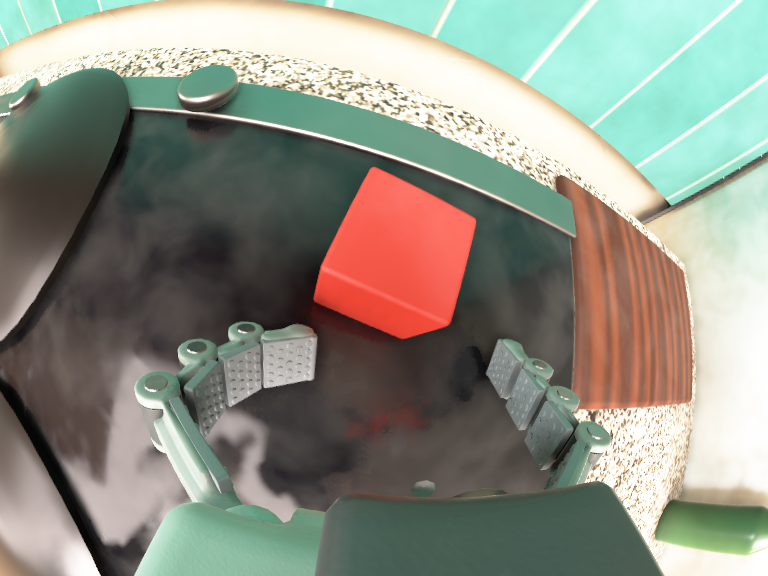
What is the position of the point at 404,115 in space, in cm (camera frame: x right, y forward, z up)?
(1.7, 21.8, 14.3)

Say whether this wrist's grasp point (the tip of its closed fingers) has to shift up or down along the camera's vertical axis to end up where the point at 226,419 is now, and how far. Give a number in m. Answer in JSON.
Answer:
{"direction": "down", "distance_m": 0.033}

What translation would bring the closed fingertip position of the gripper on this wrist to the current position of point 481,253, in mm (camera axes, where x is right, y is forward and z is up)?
(58, 32, 50)

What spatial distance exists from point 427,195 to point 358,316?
6.2cm

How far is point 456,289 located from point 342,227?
0.155ft

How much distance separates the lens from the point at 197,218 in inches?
5.30

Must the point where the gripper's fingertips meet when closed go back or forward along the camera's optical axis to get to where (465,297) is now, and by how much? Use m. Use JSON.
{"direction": "forward", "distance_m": 0.020}

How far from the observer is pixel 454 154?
19.1cm

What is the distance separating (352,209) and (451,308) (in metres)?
0.051

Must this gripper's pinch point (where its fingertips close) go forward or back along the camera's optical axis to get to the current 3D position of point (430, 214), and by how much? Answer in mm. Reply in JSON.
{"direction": "back", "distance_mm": 33}

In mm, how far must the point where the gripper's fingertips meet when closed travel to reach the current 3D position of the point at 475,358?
51

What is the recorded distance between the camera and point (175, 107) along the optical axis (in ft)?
0.464

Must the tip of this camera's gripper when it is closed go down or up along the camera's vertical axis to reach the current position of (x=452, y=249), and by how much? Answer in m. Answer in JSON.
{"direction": "up", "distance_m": 0.043}

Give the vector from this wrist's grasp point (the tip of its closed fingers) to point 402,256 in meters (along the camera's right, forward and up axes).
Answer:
(0.004, -0.042, 0.040)

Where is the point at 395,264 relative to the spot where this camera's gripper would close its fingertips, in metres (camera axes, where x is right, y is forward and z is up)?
(0.001, -0.043, 0.037)

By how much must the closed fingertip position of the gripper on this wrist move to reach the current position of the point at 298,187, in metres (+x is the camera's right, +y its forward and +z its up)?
(-0.051, 0.009, 0.085)

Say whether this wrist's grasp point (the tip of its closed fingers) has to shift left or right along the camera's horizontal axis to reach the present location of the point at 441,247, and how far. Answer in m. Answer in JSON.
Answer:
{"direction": "right", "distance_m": 0.019}

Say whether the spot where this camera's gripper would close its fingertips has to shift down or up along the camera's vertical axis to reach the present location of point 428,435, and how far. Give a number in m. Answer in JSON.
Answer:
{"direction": "down", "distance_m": 0.048}

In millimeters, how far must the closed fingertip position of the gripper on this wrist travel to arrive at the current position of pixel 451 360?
36

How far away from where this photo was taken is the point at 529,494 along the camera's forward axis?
2.2 centimetres
